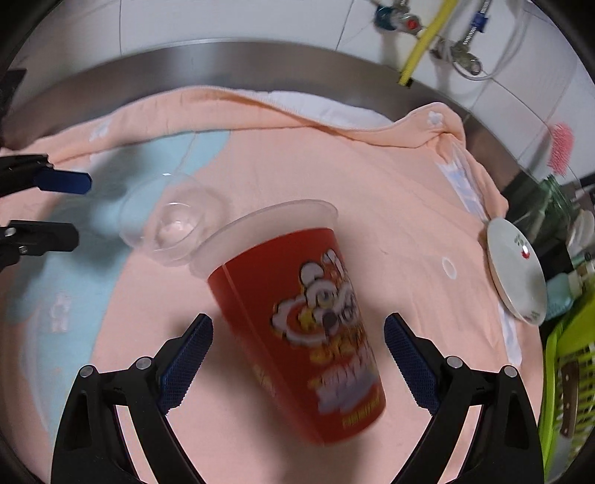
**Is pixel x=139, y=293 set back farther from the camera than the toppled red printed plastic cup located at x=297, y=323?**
Yes

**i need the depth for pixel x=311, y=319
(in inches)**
Approx. 3.5 in

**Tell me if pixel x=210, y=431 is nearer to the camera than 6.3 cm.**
No

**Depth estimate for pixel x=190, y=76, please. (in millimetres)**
Approx. 224 mm

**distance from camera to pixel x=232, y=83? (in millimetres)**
Approx. 251 mm

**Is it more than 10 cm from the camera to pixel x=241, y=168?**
Yes

